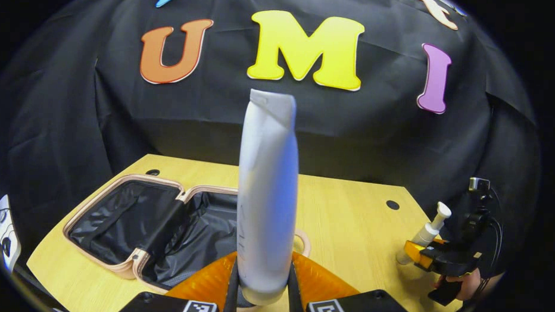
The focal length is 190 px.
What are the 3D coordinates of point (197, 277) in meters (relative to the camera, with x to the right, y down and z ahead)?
(-0.048, 0.082, 0.083)

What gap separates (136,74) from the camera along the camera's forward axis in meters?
0.491

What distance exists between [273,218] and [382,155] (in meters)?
0.617

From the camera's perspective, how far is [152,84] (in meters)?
0.511

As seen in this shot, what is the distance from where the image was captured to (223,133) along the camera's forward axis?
582 millimetres

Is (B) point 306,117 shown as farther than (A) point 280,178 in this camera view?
Yes

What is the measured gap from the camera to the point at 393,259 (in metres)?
0.314

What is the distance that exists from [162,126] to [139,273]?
0.555 m

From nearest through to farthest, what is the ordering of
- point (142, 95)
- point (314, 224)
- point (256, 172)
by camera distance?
1. point (256, 172)
2. point (314, 224)
3. point (142, 95)

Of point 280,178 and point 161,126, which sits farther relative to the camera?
point 161,126

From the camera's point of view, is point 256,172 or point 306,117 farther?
point 306,117

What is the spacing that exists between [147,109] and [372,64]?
0.771 m

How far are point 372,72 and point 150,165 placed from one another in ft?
2.690

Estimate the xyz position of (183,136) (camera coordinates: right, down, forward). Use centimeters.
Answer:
(-32.0, -8.4, 59.0)

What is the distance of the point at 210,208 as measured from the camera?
1.329ft

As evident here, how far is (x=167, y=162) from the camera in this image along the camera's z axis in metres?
0.612

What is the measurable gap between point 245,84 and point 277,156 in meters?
0.507

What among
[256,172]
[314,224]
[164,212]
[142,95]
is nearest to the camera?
[256,172]

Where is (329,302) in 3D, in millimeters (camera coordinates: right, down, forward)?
(25, 74, 58)

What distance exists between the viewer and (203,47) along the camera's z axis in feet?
1.533

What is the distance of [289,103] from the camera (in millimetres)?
82

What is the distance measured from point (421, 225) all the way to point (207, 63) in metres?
0.870

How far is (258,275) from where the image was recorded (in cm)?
8.9
